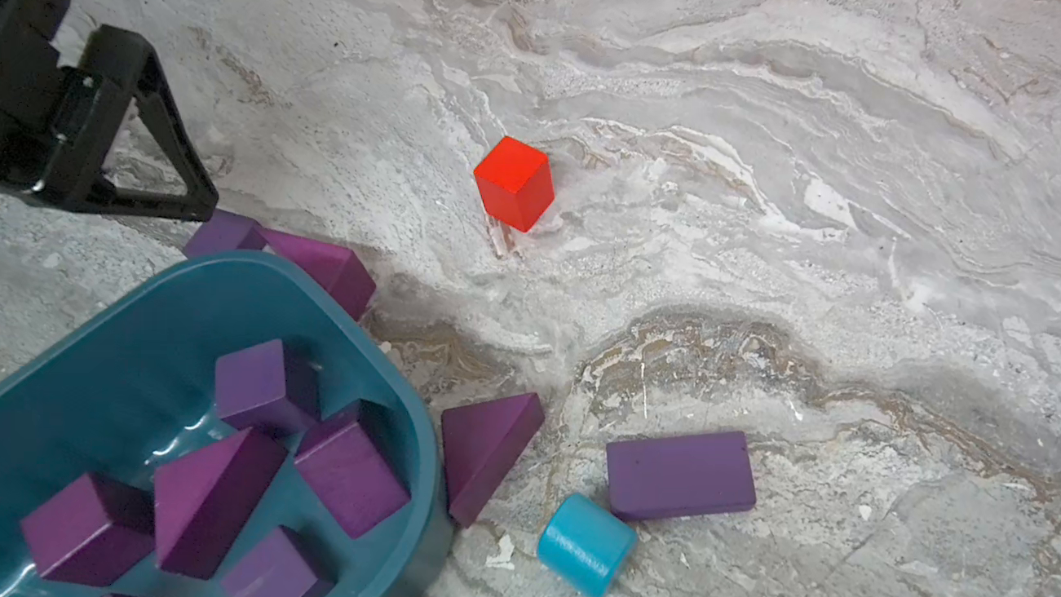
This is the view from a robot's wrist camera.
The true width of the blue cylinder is 3.2 centimetres.
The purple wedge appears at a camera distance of 22.7 centimetres.
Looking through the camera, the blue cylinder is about 20.7 centimetres away.
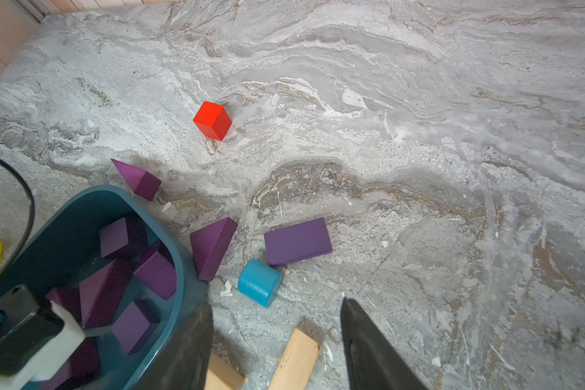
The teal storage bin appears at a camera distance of 19.3 centimetres.
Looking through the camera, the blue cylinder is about 20.3 centimetres away.
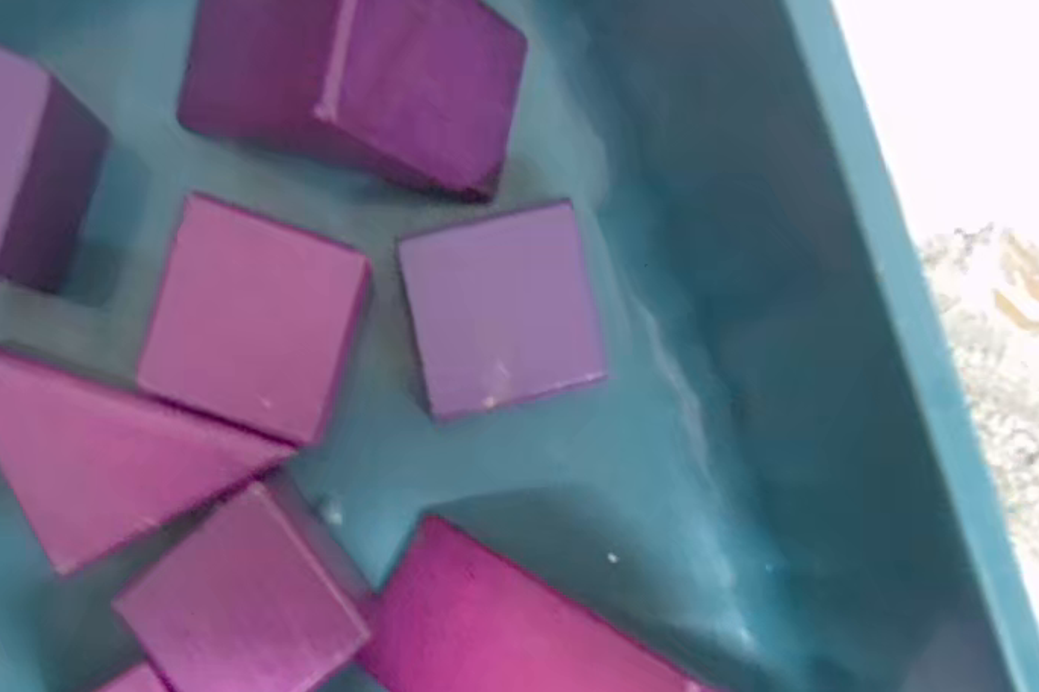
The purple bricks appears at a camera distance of 15.2 centimetres.
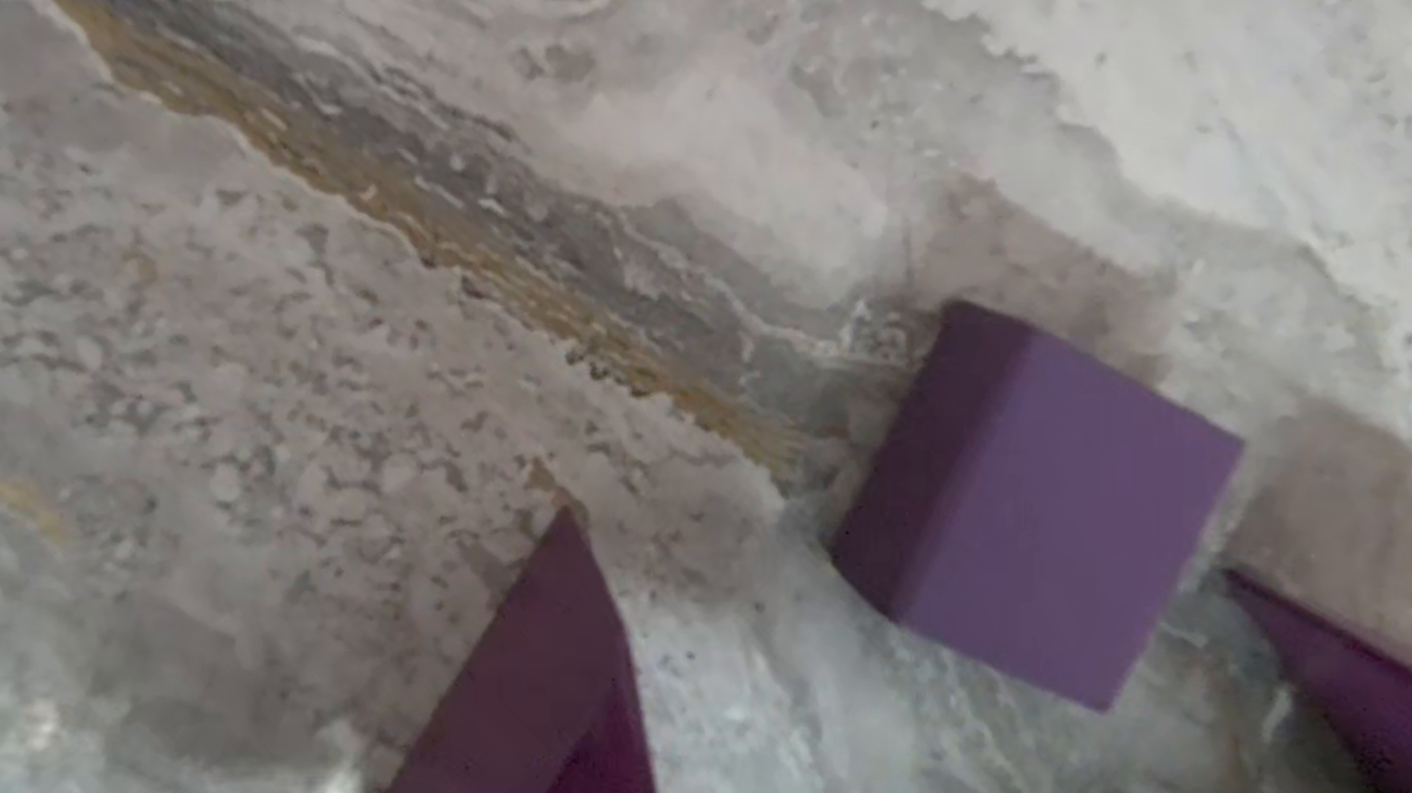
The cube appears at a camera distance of 10.1 centimetres.
